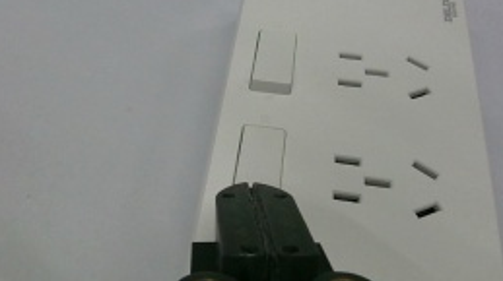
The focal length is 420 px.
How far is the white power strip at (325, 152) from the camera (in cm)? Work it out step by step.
Real span ≈ 8.3 cm
Endpoints: (217, 132), (490, 183)
Span in pixels = √((490 − 217)² + (183 − 132)²) = 278 px
Distance from the camera = focal length × real span / span in pixels = 420 × 8.3 / 278 = 12.5 cm
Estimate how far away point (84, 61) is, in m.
0.182
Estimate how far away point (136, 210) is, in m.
0.149
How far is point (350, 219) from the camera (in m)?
0.119
